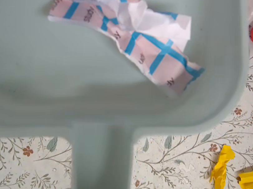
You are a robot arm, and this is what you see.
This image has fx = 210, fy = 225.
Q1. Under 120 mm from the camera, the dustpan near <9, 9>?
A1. yep

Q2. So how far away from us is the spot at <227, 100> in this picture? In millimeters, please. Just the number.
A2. 88

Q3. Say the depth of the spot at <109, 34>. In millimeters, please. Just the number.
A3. 94

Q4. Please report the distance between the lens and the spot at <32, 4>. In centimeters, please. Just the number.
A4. 8.8

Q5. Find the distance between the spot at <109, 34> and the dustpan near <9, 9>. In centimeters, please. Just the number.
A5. 4.5

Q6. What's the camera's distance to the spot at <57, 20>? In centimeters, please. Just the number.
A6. 9.0

